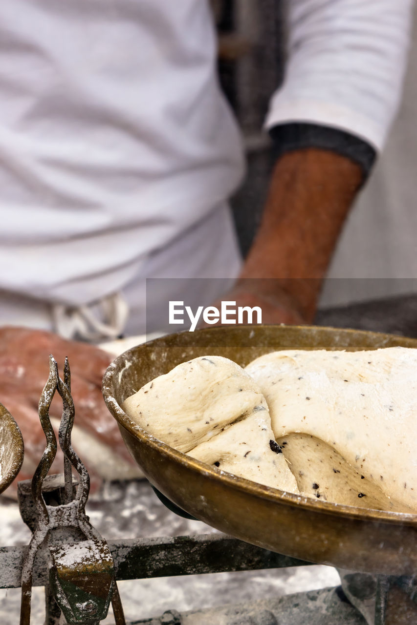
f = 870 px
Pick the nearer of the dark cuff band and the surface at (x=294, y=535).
the surface at (x=294, y=535)
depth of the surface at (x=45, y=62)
about 0.884 m
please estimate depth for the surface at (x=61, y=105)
about 0.907 m
